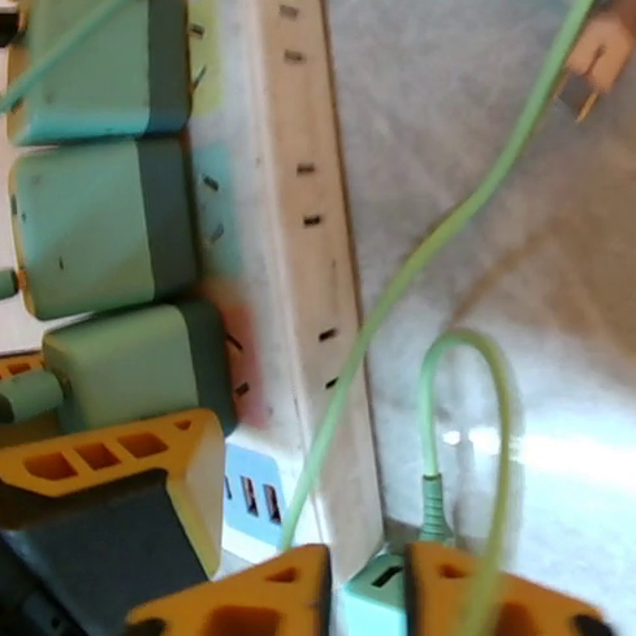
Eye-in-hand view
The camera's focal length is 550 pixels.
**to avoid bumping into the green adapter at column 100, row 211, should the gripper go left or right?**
right

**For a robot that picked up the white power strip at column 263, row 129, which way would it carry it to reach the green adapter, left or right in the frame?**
left

